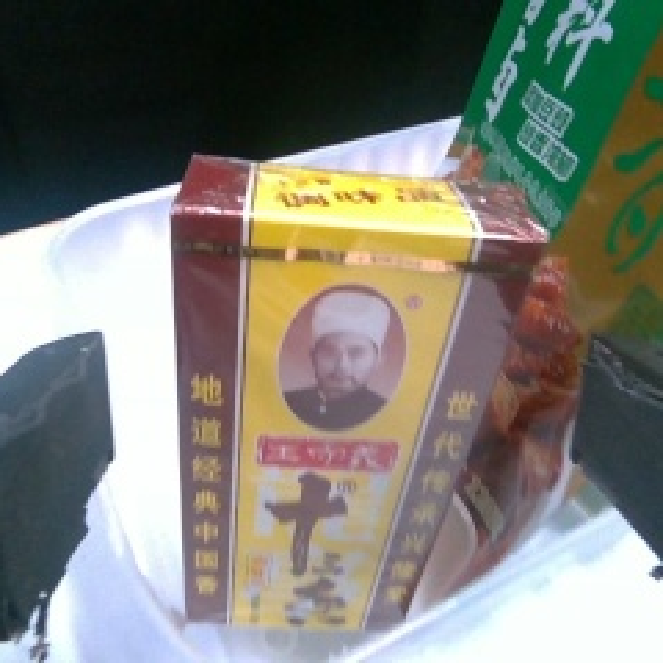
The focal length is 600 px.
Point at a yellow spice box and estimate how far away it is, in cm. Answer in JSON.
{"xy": [352, 272], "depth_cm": 9.9}
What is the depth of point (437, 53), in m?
1.310
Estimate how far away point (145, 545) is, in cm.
20.7
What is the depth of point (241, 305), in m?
0.102
